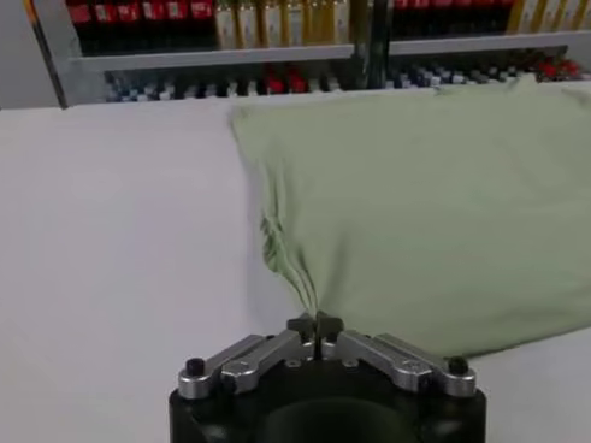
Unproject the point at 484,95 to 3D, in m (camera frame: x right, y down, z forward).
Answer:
(0.287, -0.191, 0.608)

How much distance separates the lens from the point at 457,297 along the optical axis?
317 millimetres

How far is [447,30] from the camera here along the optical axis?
1.335 metres

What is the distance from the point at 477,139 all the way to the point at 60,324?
0.500m

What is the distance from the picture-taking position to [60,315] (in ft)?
0.986

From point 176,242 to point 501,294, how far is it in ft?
0.931

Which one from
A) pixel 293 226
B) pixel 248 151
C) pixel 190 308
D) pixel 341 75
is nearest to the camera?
pixel 190 308

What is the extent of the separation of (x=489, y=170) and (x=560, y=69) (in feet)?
4.457

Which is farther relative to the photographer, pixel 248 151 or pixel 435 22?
pixel 435 22

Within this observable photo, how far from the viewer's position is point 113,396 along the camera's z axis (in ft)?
0.819

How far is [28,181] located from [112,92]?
3.676ft

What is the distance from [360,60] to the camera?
1273 mm

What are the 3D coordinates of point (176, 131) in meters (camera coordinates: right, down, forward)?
(-0.167, -0.125, 0.555)

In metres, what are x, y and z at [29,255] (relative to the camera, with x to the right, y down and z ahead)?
(-0.243, 0.031, 0.356)

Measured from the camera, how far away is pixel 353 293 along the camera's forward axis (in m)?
0.320

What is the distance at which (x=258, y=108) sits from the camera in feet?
1.926

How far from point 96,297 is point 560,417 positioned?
1.098ft

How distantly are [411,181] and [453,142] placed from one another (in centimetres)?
11.5

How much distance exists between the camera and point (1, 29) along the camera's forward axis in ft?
5.593

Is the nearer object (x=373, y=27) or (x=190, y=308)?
(x=190, y=308)

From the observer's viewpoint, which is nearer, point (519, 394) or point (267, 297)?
point (519, 394)

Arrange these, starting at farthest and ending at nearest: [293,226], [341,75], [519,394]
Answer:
[341,75]
[293,226]
[519,394]

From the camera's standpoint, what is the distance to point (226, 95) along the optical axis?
55.02 inches
